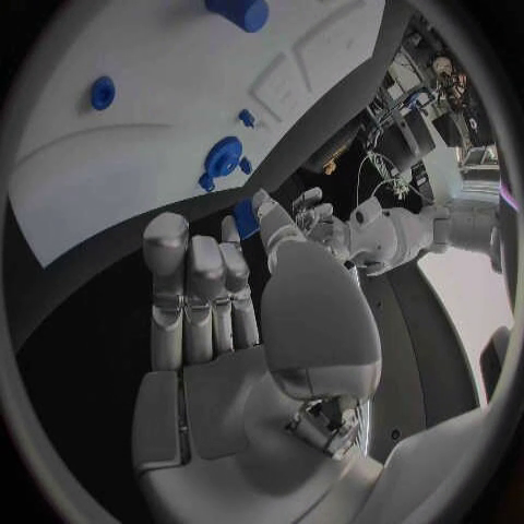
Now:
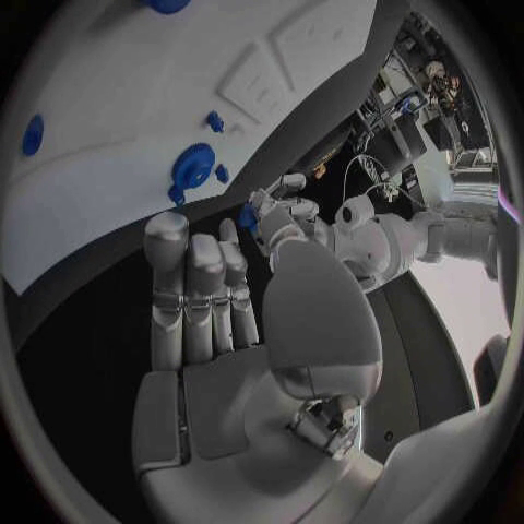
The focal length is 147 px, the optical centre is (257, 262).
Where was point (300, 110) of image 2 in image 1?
[315, 109]
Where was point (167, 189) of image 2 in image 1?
[199, 177]
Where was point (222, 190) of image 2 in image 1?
[244, 181]
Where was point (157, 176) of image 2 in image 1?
[192, 163]
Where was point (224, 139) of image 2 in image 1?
[251, 133]
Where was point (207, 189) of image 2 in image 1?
[234, 178]
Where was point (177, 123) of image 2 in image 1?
[216, 117]
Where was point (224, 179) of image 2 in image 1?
[247, 170]
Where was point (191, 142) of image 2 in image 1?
[224, 135]
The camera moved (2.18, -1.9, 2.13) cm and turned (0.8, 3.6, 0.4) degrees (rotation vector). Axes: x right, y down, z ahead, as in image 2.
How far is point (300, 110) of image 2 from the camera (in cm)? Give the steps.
Same point in image 1: (315, 109)
Lens distortion: too large to triangulate
Depth by eye ~ 23.2 cm
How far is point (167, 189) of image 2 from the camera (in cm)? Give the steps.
Same point in image 1: (199, 177)
Lens distortion: too large to triangulate
Depth by eye ~ 17.0 cm
